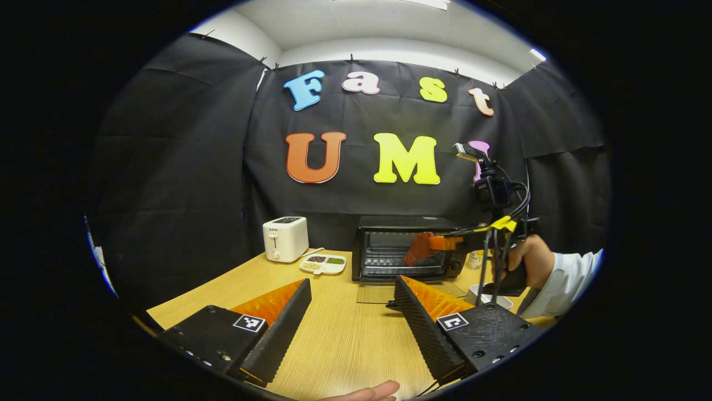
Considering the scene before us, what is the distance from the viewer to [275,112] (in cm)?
77.8

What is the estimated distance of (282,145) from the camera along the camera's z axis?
0.808 metres

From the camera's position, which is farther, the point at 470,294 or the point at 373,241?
the point at 373,241

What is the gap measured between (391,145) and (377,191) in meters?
0.279

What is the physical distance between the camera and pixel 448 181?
80.1 centimetres

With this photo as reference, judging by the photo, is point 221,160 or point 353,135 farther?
point 353,135

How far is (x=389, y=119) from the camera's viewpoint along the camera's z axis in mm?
827

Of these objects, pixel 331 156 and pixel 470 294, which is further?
pixel 331 156

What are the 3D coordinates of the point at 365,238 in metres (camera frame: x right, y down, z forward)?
(0.033, 0.101, 0.464)

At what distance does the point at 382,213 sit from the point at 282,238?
0.454 metres

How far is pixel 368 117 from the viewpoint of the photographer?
82.5cm

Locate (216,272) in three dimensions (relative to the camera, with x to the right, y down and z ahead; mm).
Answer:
(-643, 363, 593)

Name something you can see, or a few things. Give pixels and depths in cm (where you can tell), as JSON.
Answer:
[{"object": "toaster", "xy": [285, 238], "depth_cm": 55.6}, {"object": "snack dish", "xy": [324, 263], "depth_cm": 57.0}, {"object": "food", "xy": [418, 249]}]

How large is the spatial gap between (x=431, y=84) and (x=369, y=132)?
24.94 inches

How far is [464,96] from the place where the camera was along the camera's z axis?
2.626 ft

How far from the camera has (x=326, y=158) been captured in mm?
822

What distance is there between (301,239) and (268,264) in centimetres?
17.4

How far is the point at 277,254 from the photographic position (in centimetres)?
55.0
